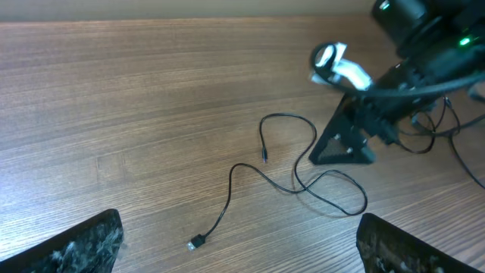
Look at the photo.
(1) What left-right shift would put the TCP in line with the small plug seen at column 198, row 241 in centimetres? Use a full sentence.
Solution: Measured left/right from the fingertips, the small plug seen at column 198, row 241 sits 6.4 cm left.
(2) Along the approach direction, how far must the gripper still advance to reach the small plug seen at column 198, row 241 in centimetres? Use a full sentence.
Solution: To be level with the small plug seen at column 198, row 241, the gripper must still advance 17.8 cm.
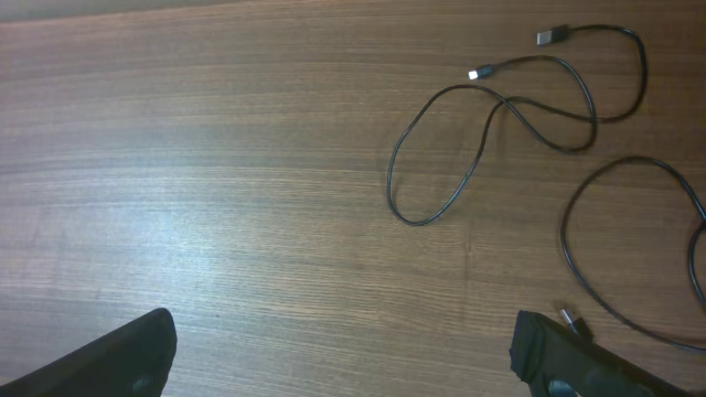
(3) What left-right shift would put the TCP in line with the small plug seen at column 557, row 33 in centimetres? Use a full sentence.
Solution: Measured left/right from the fingertips, the small plug seen at column 557, row 33 sits 21.9 cm right.
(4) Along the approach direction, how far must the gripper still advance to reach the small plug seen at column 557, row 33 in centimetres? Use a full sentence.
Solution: To be level with the small plug seen at column 557, row 33, the gripper must still advance 34.6 cm.
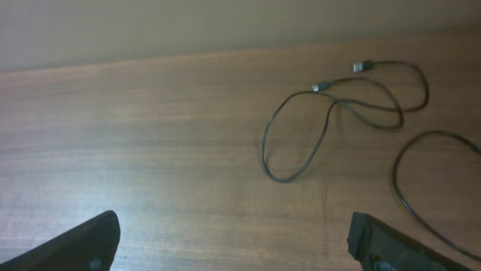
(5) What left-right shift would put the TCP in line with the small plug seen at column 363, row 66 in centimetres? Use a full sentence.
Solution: Measured left/right from the fingertips, the small plug seen at column 363, row 66 sits 21.1 cm right.
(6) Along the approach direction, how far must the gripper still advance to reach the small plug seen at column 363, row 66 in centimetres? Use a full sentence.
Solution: To be level with the small plug seen at column 363, row 66, the gripper must still advance 35.3 cm.
